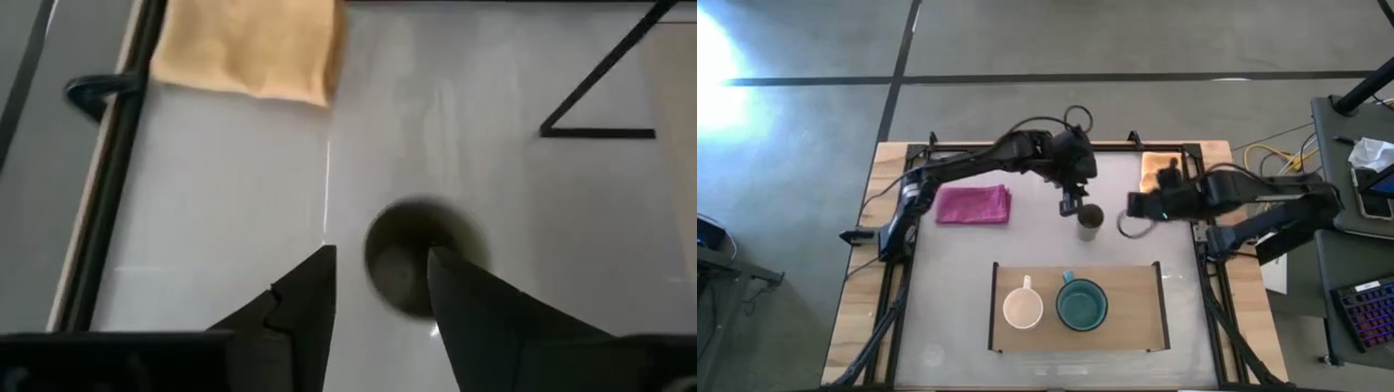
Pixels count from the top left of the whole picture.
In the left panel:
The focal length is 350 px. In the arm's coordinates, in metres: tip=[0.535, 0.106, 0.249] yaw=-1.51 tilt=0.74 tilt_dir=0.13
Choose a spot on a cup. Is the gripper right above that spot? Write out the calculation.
Cup: at (419, 267)
Spot straight below the gripper: (380, 315)
Error right in the image ≈ 0.039 m
Error up in the image ≈ 0.043 m
Image right, in the arm's axes = (cos(yaw), sin(yaw)) = (cos(-1.51), sin(-1.51)) = (0.061, -0.998)
Image up, in the arm's axes = (-sin(yaw), cos(yaw)) = (0.998, 0.061)
Move = error right × image right + error up × image up = 0.039 × (0.061, -0.998) + 0.043 × (0.998, 0.061) = (0.045, -0.036) m
Goal = tip + move = (0.535, 0.106) + (0.045, -0.036) = (0.580, 0.070) m
Length of the move = √(0.045² + (-0.036)²) = 0.058 m
Lined up (within 0.02 m)? 0.058 ≥ 0.02, so no
